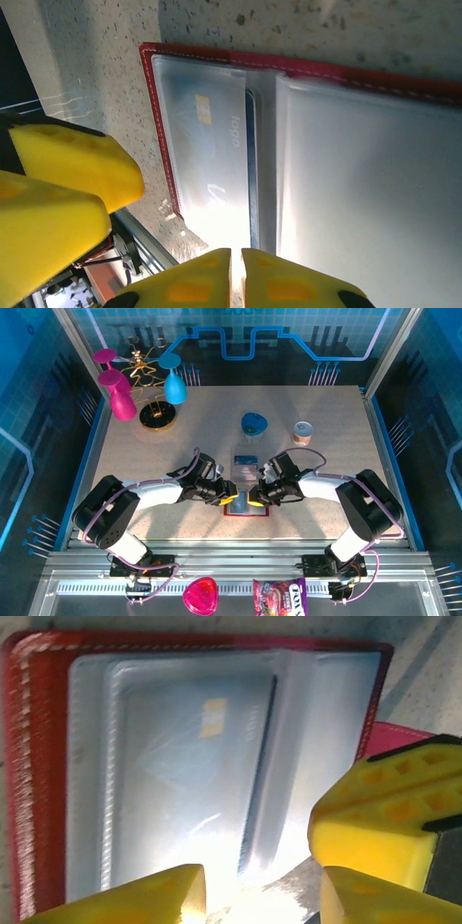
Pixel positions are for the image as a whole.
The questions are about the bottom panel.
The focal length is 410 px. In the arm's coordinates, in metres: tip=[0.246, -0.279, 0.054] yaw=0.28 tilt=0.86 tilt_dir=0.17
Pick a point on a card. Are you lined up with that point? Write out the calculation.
Card: at (189, 770)
Spot straight below the gripper: (171, 820)
Error right in the image ~ 0.008 m
Error up in the image ~ 0.013 m
Image right, in the arm's axes = (cos(yaw), sin(yaw)) = (cos(0.28), sin(0.28)) = (0.961, 0.276)
Image up, in the arm's axes = (-sin(yaw), cos(yaw)) = (-0.276, 0.961)
Move = error right * image right + error up * image up = 0.008 * (0.961, 0.276) + 0.013 * (-0.276, 0.961) = (0.004, 0.015) m
Target = tip + move = (0.246, -0.279) + (0.004, 0.015) = (0.250, -0.264) m
Distance to move = sqrt(0.004**2 + 0.015**2) = 0.016 m
Lined up (within 0.02 m)? 0.016 < 0.02, so yes
